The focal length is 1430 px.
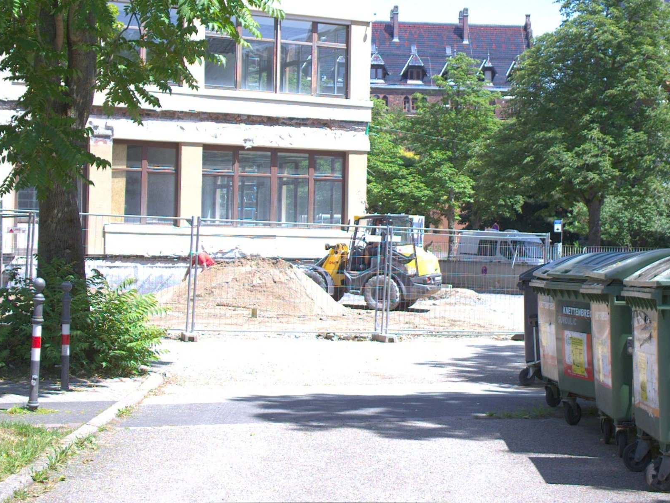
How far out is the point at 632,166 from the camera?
55731 millimetres

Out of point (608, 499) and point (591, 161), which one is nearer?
point (608, 499)

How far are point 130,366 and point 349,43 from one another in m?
32.4

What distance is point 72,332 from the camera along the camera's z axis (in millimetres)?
13372

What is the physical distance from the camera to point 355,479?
901cm

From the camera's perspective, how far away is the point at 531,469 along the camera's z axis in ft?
31.6

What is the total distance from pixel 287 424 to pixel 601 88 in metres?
47.6

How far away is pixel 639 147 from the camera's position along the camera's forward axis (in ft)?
188

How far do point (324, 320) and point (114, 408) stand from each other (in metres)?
17.9

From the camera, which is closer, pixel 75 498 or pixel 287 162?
pixel 75 498

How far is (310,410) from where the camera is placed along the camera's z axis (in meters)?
12.9

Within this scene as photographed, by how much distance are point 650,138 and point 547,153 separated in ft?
12.8

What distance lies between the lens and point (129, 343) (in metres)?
15.0

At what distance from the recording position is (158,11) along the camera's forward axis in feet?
49.1

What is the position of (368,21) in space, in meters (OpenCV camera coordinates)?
(1.09, -7.40, 46.55)

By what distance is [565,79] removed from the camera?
57086 millimetres

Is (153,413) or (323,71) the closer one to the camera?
(153,413)

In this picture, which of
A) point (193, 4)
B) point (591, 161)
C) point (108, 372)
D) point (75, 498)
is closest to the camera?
point (75, 498)

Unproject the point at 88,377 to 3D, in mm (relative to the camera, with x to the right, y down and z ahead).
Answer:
(-2533, 1281, 14753)

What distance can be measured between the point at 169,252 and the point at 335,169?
632 cm

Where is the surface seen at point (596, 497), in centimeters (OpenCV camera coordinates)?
(156, 146, 860)

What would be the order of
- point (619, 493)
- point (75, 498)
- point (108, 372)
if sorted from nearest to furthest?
point (75, 498), point (619, 493), point (108, 372)

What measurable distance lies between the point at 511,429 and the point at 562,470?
2.39m
